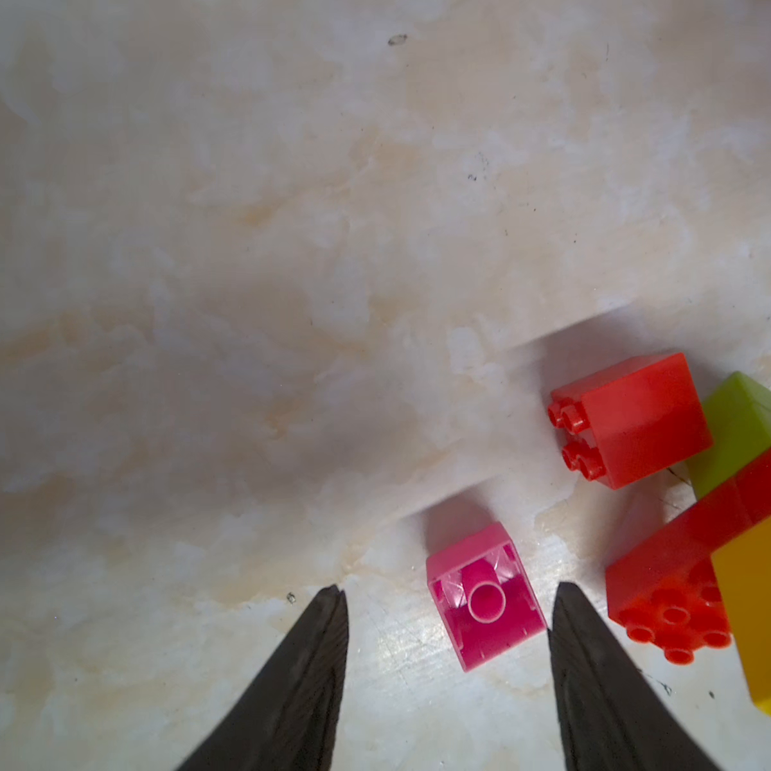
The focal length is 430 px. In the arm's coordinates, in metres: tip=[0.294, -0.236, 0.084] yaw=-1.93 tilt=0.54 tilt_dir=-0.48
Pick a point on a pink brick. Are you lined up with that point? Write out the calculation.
Pink brick: at (484, 604)
Spot straight below the gripper: (428, 521)
Offset right in the picture ≈ 0.018 m
Offset up in the picture ≈ -0.023 m
Picture right, in the arm's axes = (cos(yaw), sin(yaw)) = (cos(-1.93), sin(-1.93)) = (-0.352, -0.936)
Picture up, in the arm's axes = (-sin(yaw), cos(yaw)) = (0.936, -0.352)
Move = offset right × picture right + offset up × picture up = 0.018 × (-0.352, -0.936) + (-0.023) × (0.936, -0.352) = (-0.028, -0.009) m
Goal = tip + move = (0.294, -0.236) + (-0.028, -0.009) = (0.266, -0.245) m
Distance to move = √((-0.028)² + (-0.009)²) = 0.029 m
Lined up (within 0.02 m)? 0.029 ≥ 0.02, so no
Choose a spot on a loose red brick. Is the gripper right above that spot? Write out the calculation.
Loose red brick: at (631, 416)
Spot straight below the gripper: (428, 521)
Offset right in the picture ≈ 0.067 m
Offset up in the picture ≈ 0.038 m
Picture right, in the arm's axes = (cos(yaw), sin(yaw)) = (cos(-1.93), sin(-1.93)) = (-0.352, -0.936)
Picture up, in the arm's axes = (-sin(yaw), cos(yaw)) = (0.936, -0.352)
Move = offset right × picture right + offset up × picture up = 0.067 × (-0.352, -0.936) + 0.038 × (0.936, -0.352) = (0.012, -0.076) m
Goal = tip + move = (0.294, -0.236) + (0.012, -0.076) = (0.306, -0.312) m
Distance to move = √(0.012² + (-0.076)²) = 0.077 m
Lined up (within 0.02 m)? 0.077 ≥ 0.02, so no
